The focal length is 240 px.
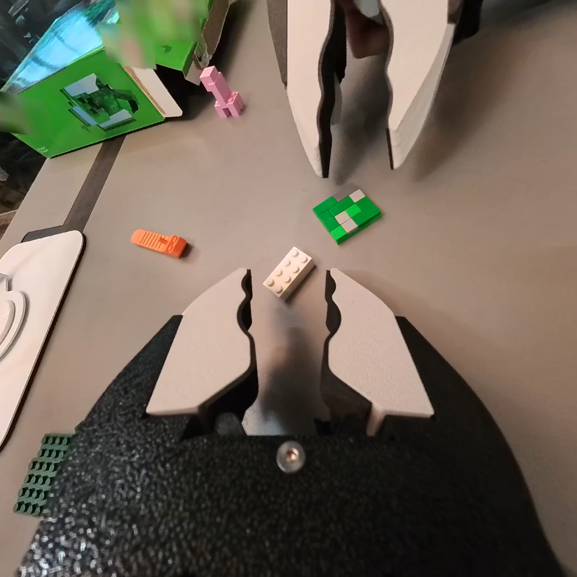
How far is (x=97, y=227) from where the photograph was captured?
27.1 cm

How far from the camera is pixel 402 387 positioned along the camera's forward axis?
67 millimetres

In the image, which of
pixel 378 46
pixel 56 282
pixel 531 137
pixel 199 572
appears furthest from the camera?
pixel 56 282

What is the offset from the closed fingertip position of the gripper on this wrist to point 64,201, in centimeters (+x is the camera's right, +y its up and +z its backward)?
(-29.9, 10.6, -17.9)

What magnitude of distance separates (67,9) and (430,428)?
4.057 m

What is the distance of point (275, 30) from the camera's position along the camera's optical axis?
0.449ft

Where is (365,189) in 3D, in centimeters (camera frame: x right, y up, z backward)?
(5.3, 6.8, -16.6)

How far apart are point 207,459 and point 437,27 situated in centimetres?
17.4

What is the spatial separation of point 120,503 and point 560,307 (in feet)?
0.550

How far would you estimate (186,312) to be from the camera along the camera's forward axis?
94mm

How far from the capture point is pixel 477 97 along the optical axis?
16.0 cm

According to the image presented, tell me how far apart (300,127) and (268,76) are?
0.165 metres

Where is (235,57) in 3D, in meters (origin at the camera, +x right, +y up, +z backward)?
(-0.064, 0.281, -0.295)

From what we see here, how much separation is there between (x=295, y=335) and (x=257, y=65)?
1.002 ft

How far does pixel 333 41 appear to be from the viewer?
0.129 metres

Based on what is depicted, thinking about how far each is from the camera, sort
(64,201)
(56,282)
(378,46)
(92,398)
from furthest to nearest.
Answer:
1. (64,201)
2. (56,282)
3. (92,398)
4. (378,46)

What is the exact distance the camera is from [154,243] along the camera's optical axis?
0.708ft

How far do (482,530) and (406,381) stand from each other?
3.2cm

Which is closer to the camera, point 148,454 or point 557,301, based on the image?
point 148,454

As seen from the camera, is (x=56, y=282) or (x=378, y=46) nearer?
(x=378, y=46)

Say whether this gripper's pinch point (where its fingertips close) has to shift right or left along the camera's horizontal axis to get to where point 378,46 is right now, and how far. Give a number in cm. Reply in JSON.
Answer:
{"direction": "right", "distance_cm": 6.1}

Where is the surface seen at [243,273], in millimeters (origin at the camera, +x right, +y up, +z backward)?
(-22, 8, -119)

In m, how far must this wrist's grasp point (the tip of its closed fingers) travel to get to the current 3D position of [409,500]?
0.113

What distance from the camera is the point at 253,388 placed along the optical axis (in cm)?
7.5

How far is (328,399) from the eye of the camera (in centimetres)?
7.6

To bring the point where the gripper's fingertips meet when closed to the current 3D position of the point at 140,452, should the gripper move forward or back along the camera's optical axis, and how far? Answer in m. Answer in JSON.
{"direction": "back", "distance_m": 0.091}

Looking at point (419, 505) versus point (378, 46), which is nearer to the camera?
point (419, 505)
